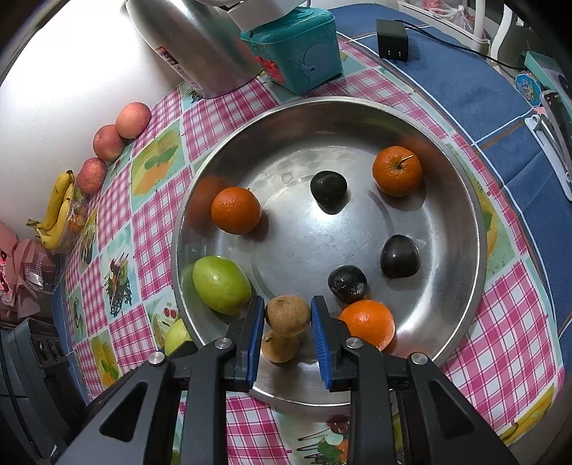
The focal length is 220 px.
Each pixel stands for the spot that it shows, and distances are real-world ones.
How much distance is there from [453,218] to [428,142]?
5.6 centimetres

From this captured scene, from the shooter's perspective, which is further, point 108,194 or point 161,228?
point 108,194

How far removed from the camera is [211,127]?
232 millimetres

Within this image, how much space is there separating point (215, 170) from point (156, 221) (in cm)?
11.5

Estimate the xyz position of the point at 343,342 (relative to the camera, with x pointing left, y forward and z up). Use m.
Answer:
(-0.024, 0.080, -0.039)

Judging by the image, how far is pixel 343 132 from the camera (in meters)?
0.163

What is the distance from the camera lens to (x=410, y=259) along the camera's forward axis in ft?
0.394

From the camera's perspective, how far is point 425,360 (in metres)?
0.062

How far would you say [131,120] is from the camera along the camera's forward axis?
0.896 feet

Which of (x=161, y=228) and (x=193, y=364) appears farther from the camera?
(x=161, y=228)

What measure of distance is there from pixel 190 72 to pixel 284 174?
8.10 inches

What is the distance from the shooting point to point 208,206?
0.187 metres

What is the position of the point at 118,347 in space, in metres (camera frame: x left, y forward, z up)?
(0.250, 0.231, -0.152)

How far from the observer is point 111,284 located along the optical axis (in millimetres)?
256

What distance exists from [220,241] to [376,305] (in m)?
0.139

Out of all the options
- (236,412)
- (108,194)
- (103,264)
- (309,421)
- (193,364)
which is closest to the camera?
(193,364)

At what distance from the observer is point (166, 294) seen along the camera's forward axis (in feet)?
0.681

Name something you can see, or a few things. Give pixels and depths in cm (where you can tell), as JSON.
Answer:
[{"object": "brown fruit", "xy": [288, 315], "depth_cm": 11.5}, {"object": "black adapter", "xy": [392, 39]}, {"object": "steel flask", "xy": [193, 39]}, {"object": "teal box", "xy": [297, 47]}, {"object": "bowl", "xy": [476, 229]}]
